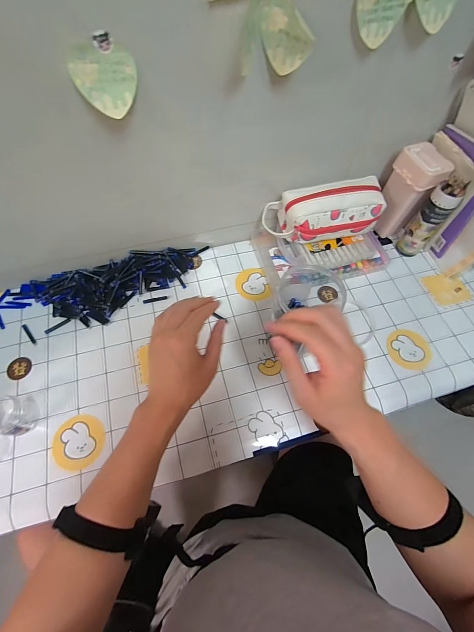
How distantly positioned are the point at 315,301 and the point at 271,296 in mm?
92

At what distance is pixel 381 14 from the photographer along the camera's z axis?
36.4 cm

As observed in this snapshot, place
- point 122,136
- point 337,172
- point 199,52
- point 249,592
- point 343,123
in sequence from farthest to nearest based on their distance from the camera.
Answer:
point 337,172
point 343,123
point 122,136
point 199,52
point 249,592

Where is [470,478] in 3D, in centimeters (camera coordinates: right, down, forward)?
(101.5, 70.9, 128.3)

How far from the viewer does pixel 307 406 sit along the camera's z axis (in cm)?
31.5

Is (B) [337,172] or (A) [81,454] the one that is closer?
(A) [81,454]

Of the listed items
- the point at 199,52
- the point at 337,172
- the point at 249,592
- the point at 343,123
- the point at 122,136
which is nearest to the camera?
the point at 249,592

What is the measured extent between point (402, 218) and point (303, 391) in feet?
1.645

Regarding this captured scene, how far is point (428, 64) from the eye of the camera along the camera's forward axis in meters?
0.444

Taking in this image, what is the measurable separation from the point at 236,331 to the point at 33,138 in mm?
432

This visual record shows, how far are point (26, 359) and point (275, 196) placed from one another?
1.829 ft

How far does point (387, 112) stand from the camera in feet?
1.640

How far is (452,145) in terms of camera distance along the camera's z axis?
527 mm

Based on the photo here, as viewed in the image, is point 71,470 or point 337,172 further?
point 337,172

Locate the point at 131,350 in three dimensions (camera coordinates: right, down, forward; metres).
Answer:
(-0.191, 0.062, 0.534)

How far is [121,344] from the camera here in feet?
1.761

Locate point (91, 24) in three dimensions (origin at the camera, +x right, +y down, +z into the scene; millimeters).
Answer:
(-153, -306, 309)

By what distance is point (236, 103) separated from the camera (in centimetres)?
40.5

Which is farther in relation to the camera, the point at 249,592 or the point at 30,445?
the point at 30,445

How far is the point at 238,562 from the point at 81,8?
642mm

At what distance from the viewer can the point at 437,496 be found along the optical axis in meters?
0.330

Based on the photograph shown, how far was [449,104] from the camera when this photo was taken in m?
0.519

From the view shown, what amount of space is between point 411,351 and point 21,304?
29.45 inches
